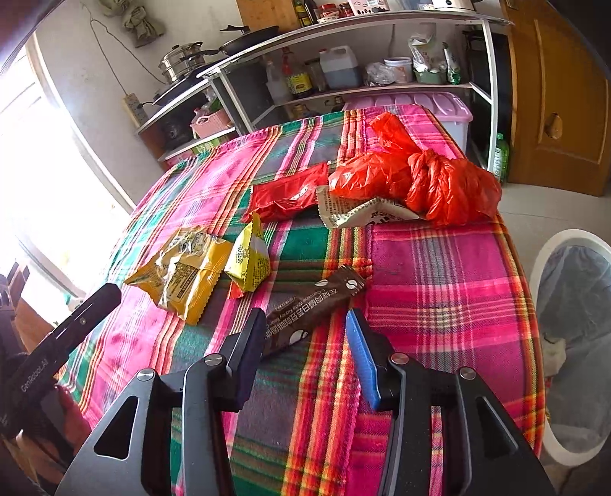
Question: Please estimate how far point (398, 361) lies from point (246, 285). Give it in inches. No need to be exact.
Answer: about 4 in

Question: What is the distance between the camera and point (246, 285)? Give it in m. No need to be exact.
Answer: about 0.14 m

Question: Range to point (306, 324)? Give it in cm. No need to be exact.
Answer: about 14 cm

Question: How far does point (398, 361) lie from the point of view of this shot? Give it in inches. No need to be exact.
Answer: about 3 in

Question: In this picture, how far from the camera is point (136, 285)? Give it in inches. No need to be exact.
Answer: about 8 in

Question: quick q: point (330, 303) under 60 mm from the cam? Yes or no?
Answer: no

